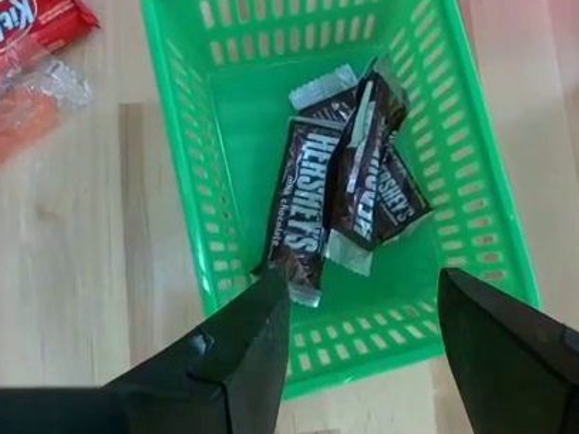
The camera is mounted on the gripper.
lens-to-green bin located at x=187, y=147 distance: 164 mm
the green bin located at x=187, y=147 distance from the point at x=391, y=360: 101 mm
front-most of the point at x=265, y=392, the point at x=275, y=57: the point at x=265, y=392
